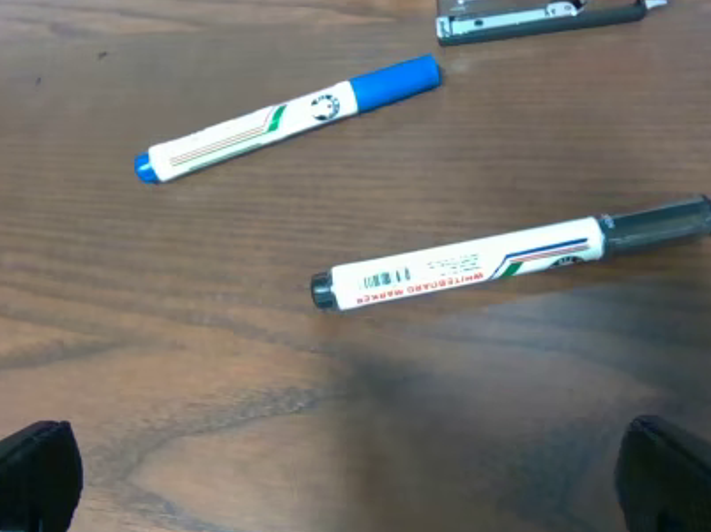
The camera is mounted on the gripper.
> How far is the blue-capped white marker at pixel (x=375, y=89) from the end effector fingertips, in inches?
7.3 inches
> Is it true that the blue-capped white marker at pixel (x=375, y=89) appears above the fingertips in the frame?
yes
